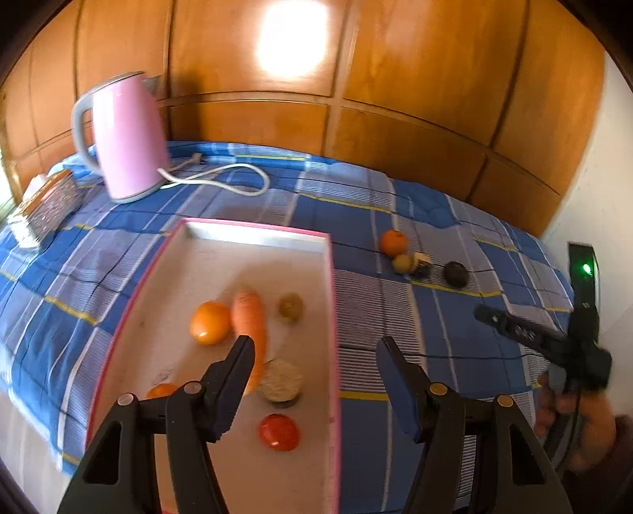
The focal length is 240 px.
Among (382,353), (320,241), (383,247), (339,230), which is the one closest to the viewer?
(382,353)

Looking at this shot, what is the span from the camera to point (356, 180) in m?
0.451

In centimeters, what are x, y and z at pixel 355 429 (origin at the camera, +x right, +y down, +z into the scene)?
(3.4, 12.6, 16.9)

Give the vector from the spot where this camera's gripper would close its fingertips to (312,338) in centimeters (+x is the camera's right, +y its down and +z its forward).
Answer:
(-0.1, 2.4, 9.1)

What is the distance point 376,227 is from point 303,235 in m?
0.145

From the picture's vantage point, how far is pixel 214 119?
42.7 cm

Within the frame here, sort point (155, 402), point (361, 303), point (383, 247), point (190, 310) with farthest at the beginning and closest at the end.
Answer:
point (383, 247) → point (361, 303) → point (190, 310) → point (155, 402)

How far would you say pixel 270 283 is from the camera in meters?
0.259

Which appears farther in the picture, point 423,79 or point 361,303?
point 423,79

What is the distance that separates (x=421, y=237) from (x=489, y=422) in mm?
364

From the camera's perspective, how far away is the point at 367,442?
0.162 metres

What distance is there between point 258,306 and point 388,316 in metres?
0.141

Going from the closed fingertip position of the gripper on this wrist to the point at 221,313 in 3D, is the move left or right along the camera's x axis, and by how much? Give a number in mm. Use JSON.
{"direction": "left", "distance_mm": 77}

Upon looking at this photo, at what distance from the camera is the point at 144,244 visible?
0.274 meters

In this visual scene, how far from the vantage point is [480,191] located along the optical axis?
502mm

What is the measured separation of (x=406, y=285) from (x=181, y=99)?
1.966ft

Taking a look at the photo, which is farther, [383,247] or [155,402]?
[383,247]

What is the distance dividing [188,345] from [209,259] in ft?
0.365

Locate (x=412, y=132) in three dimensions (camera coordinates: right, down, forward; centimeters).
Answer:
(21.5, -31.1, 43.1)

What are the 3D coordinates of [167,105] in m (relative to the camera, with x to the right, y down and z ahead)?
(-0.345, -0.402, 0.389)

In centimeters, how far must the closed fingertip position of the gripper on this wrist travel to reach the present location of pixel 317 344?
9.2

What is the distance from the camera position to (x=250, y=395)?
17.6 centimetres

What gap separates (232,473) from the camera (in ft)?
0.421

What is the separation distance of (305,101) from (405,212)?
308mm

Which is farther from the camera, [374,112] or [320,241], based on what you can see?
[374,112]

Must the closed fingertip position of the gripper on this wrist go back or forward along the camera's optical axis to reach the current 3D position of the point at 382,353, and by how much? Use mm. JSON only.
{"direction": "back", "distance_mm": 21}

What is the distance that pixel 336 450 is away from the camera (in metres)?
0.132
